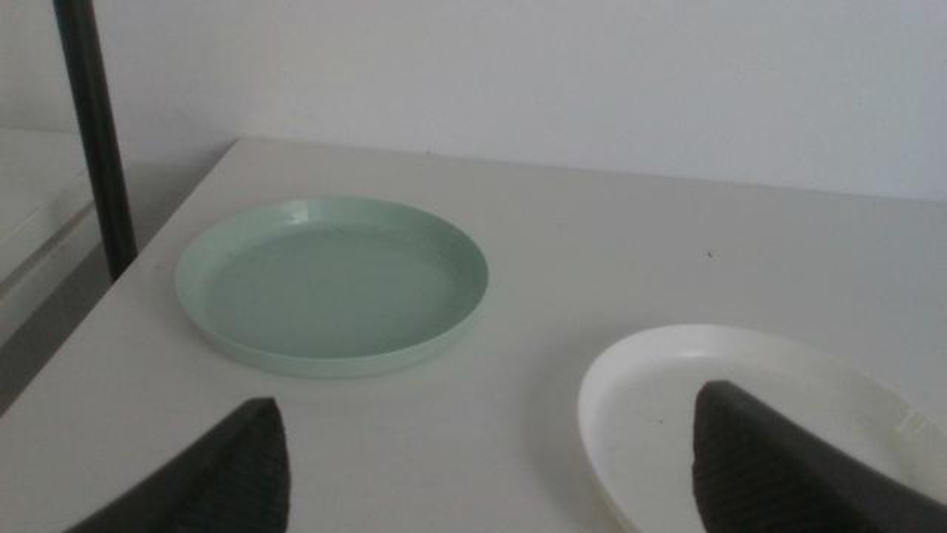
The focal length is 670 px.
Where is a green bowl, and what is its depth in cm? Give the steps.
Location: (330, 283)
Edges: (176, 287), (486, 287)
Span in the image = 486 - 176 = 310 px
Real span ~ 18.3 cm
Depth = focal length * real span / span in the image = 670 * 18.3 / 310 = 39.6 cm
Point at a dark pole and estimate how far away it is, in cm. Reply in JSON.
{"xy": [110, 212], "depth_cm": 42.0}
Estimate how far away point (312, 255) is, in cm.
46.0
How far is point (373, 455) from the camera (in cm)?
31.4
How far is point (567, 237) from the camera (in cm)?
52.1
